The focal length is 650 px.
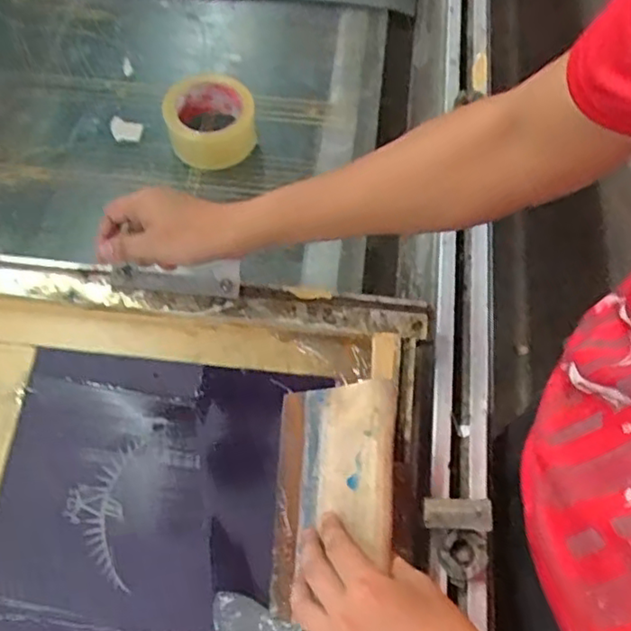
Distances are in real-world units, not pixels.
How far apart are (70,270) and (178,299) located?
102 mm

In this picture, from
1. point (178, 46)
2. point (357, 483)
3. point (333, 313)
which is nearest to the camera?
point (357, 483)

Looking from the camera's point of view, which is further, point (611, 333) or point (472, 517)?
point (472, 517)

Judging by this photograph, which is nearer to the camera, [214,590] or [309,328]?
[214,590]

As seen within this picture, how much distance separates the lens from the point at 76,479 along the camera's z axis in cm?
55.3

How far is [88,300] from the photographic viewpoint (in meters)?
0.59

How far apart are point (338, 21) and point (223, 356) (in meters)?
0.49

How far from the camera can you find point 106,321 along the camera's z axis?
0.60 m

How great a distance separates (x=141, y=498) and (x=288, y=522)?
128 millimetres

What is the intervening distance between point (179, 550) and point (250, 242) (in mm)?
264

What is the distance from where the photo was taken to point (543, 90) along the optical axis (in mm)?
422

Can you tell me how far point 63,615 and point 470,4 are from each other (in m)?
0.83

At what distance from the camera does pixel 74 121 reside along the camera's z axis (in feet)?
2.45

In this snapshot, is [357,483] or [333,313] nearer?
[357,483]

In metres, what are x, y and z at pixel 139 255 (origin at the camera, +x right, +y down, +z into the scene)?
(-0.149, -0.051, 0.546)

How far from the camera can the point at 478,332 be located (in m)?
0.64

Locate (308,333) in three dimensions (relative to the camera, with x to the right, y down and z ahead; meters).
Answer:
(-0.006, 0.016, 0.601)

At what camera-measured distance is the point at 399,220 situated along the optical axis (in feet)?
1.63

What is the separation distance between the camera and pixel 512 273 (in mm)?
1464

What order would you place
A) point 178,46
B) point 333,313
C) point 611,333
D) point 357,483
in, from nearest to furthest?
point 611,333 < point 357,483 < point 333,313 < point 178,46

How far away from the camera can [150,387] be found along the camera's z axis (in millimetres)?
585

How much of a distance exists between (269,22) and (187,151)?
9.40 inches

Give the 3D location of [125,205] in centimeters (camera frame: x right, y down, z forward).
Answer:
(-16.1, -9.3, 54.7)
